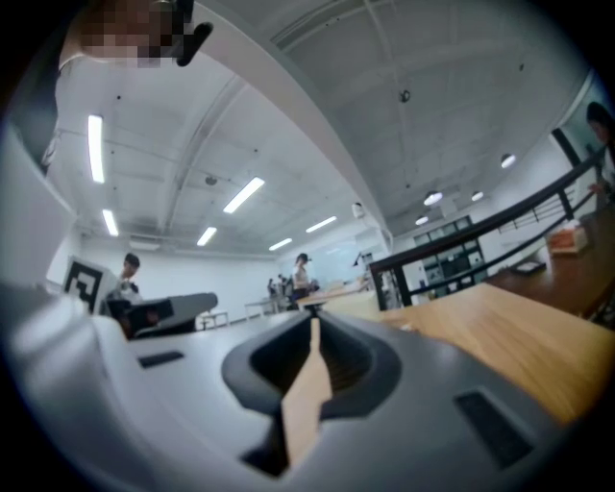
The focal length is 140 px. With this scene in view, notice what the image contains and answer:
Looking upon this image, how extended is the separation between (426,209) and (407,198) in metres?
1.061

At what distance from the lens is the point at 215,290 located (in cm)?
457.1

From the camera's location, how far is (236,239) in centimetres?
582.6

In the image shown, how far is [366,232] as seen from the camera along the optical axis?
5361 millimetres

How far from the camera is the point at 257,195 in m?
3.783

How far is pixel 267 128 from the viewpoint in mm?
2130

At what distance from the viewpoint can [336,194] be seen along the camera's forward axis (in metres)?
4.851

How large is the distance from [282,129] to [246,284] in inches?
224.89

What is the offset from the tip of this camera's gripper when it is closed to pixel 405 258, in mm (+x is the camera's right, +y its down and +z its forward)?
(528, 49, 621)

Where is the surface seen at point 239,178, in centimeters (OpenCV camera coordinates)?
(-174.3, -150.0, 307.2)

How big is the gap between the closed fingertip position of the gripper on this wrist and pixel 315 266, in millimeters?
6080

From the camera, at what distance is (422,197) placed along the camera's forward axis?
529.7cm

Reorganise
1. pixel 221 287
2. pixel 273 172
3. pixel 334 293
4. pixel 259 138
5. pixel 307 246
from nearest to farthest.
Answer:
pixel 334 293, pixel 259 138, pixel 273 172, pixel 221 287, pixel 307 246

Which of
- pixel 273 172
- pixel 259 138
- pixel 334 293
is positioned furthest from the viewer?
pixel 273 172

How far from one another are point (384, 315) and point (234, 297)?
19.450 feet

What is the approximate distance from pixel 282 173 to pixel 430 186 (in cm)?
559.2

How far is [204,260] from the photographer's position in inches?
183.72

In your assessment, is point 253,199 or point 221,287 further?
point 221,287

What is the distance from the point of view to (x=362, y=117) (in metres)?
2.130

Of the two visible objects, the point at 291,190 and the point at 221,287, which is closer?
the point at 291,190

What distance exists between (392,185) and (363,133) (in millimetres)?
2569

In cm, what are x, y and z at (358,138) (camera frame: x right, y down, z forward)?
(97.7, -215.8, 259.4)

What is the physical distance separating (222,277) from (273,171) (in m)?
4.414

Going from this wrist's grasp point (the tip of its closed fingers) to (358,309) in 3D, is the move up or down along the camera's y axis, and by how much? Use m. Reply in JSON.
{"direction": "down", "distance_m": 0.197}

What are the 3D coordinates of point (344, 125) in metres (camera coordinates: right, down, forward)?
(0.603, -2.188, 2.264)

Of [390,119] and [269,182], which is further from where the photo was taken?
[269,182]

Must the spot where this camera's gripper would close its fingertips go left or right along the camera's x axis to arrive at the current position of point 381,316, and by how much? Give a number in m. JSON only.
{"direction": "right", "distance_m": 0.322}
